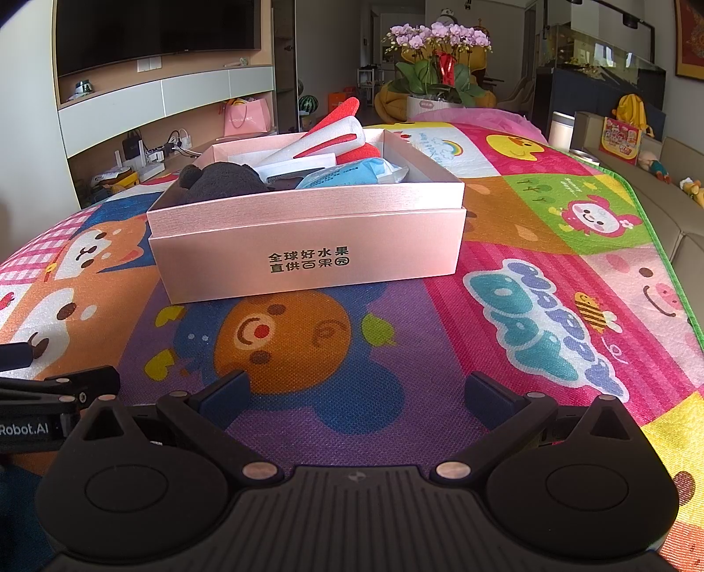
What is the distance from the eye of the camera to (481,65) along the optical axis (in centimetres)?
175.9

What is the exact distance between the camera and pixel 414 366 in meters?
0.162

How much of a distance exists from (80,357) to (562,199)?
0.542 m

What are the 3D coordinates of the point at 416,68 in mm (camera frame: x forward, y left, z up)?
(990, -221, 848)

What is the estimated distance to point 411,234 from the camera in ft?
0.640

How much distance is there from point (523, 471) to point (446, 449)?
0.271 feet

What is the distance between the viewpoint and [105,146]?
109.0 centimetres

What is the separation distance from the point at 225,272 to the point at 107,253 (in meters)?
0.191

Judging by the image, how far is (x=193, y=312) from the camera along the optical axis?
191 millimetres

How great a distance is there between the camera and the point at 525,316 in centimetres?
19.0

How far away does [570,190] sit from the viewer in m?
0.388

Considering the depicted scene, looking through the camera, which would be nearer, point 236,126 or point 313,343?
point 313,343

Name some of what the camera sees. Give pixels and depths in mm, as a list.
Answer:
- cartoon mat [550,272]: 250 mm
- blue packet [348,173]: 198 mm
- pink box [308,250]: 189 mm

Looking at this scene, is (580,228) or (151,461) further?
(580,228)

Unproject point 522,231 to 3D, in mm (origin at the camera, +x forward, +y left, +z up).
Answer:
(306, -174, 69)

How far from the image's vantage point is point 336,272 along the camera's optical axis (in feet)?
0.663

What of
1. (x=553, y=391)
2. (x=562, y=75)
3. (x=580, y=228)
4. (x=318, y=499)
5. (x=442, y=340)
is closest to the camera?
(x=318, y=499)

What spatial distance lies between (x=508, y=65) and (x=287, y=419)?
214.97 inches
